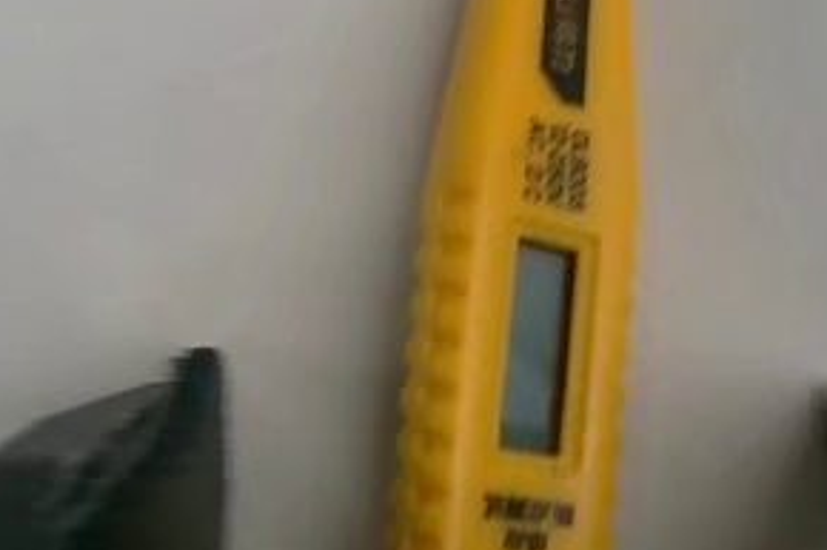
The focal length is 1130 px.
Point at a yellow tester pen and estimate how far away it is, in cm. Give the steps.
Position in the image: (517, 437)
Edges: (414, 327), (627, 346)
Size in the image = √((627 - 414)² + (346 - 327)²) = 214 px
True size ≈ 1.8 cm
Distance = focal length · true size / size in the image = 1130 · 1.8 / 214 = 9.5 cm
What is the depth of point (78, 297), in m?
0.100
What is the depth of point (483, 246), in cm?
8.9
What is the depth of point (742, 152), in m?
0.100
